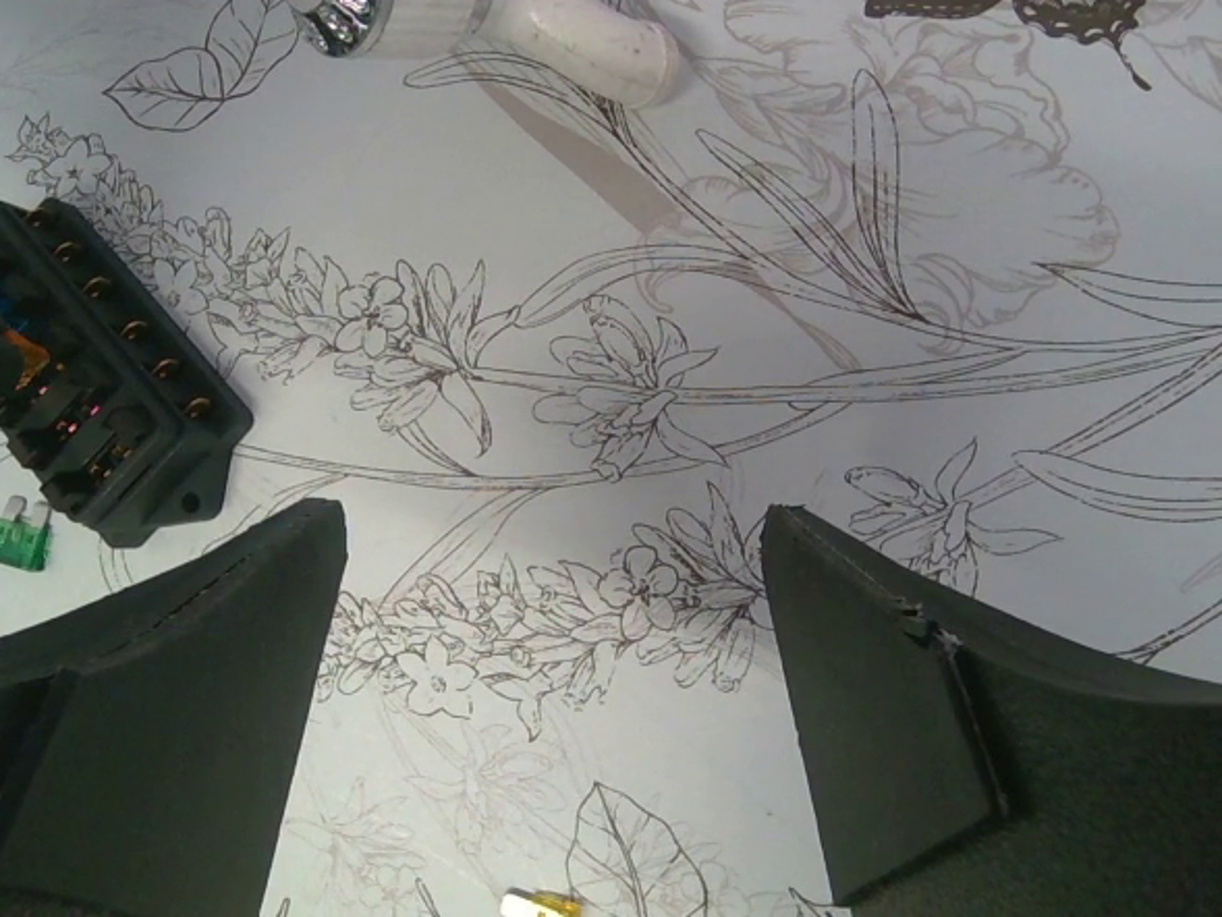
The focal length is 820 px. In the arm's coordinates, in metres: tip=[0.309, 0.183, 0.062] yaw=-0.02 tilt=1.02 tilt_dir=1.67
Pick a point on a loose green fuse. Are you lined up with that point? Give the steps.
Loose green fuse: pixel (19, 538)
Going straight down, the gripper lands at: (584, 525)
Gap right in the image ≈ -0.164 m
Gap up in the image ≈ -0.003 m
Image right, in the arm's axes = (cos(yaw), sin(yaw)) = (cos(-0.02), sin(-0.02)) = (1.000, -0.020)
Image up, in the arm's axes = (-sin(yaw), cos(yaw)) = (0.020, 1.000)
Move = gap right × image right + gap up × image up = -0.164 × (1.000, -0.020) + (-0.003) × (0.020, 1.000) = (-0.164, 0.000) m
Target = tip + move = (0.309, 0.183) + (-0.164, 0.000) = (0.145, 0.183) m
Distance to move = √((-0.164)² + 0.000²) = 0.164 m
Lined up (within 0.02 m)? 0.164 ≥ 0.02, so no
